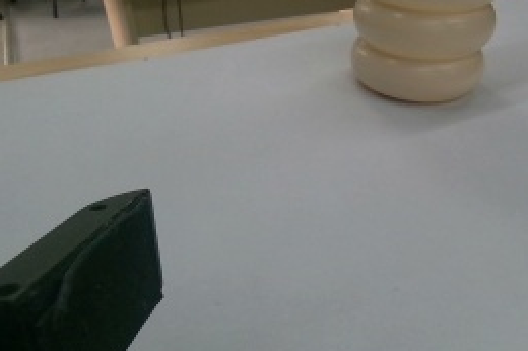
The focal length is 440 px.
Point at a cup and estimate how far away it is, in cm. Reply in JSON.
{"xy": [425, 31], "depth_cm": 29.3}
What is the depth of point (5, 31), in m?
2.452
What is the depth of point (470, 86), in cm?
32.5
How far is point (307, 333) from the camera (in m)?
0.173
